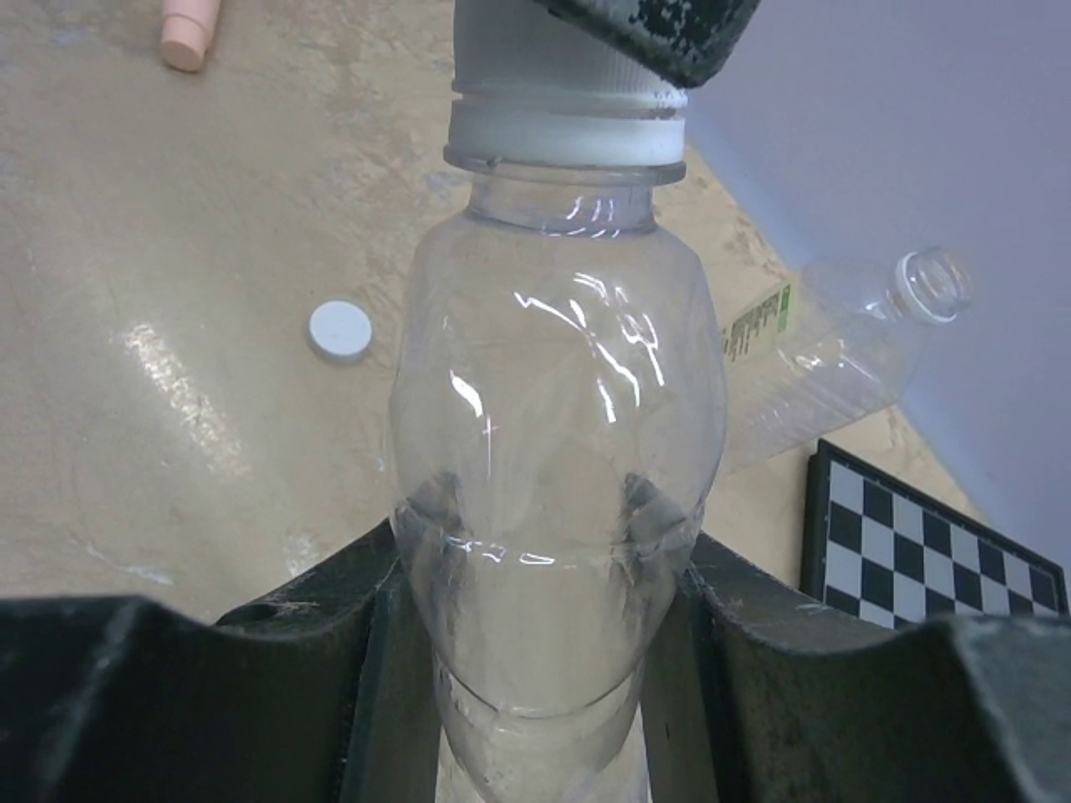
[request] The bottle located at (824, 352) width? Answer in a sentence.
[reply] I'd estimate 0.090 m.
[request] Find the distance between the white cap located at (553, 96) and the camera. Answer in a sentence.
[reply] Its depth is about 0.082 m.
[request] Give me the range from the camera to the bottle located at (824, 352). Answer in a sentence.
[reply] That's 0.361 m.
